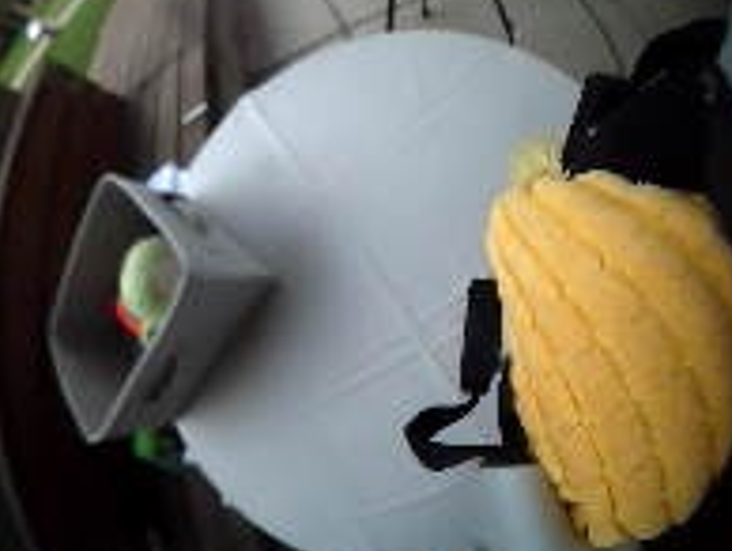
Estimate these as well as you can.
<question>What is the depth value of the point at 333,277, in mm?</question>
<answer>351</answer>
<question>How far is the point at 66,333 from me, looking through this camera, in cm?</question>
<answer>34.8</answer>
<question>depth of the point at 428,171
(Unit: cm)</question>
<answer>33.8</answer>
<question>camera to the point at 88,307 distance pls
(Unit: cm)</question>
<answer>37.5</answer>
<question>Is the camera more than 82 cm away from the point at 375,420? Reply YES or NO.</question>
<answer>NO</answer>
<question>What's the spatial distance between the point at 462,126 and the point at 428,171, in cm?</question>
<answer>7.2</answer>
